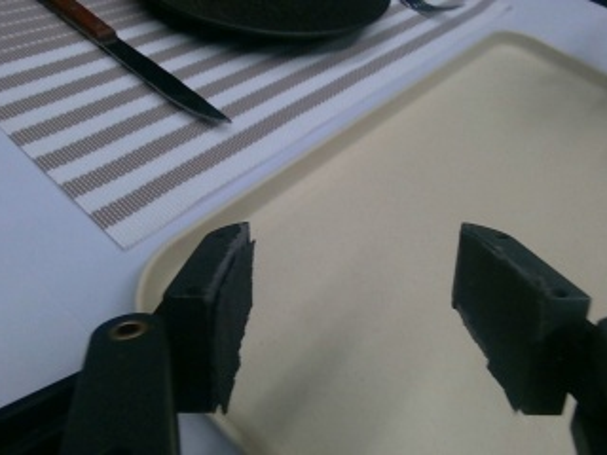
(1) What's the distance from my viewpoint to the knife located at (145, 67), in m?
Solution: roughly 0.248 m
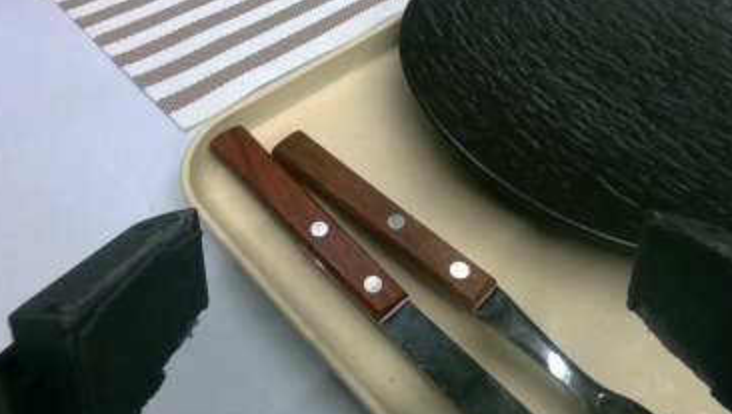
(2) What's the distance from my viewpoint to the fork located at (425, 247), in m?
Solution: roughly 0.145 m
